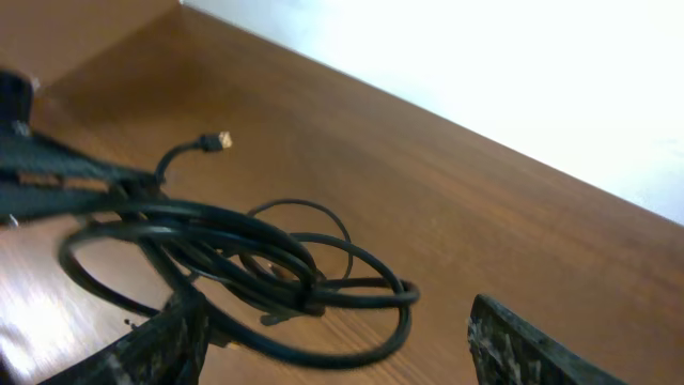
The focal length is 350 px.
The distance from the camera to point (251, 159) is 633 millimetres.
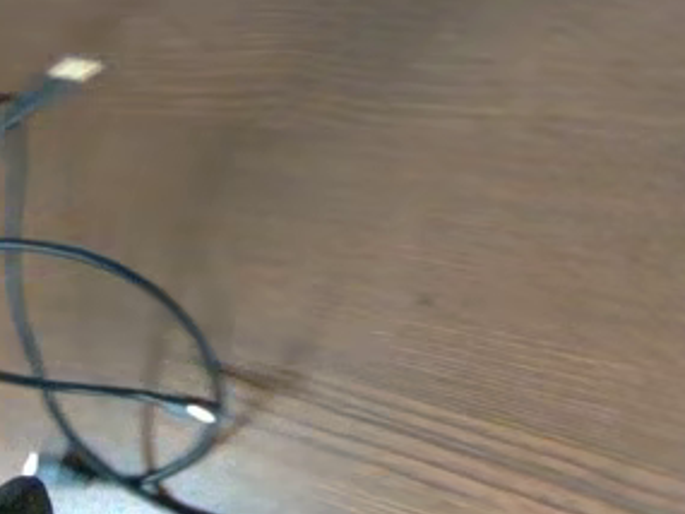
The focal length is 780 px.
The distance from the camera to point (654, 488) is 317 millimetres.
